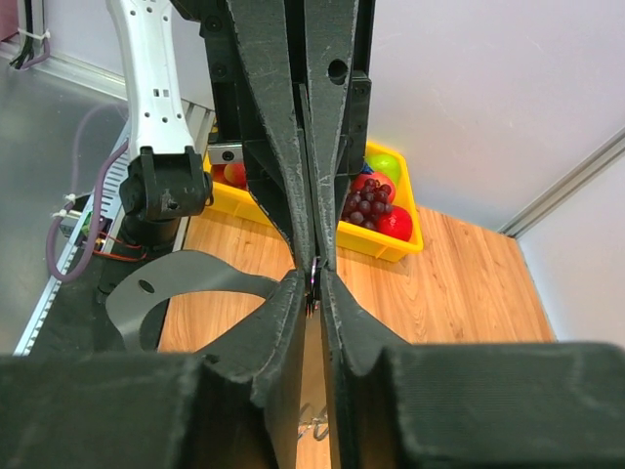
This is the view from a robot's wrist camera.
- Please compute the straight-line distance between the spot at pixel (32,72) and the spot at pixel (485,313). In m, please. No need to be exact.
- My estimate is 0.85 m.
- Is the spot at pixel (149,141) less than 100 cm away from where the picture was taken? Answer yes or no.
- yes
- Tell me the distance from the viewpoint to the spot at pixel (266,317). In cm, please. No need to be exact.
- The depth is 10 cm.
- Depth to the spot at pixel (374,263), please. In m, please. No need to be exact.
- 0.71 m.
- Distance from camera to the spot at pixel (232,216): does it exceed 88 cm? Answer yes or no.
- no
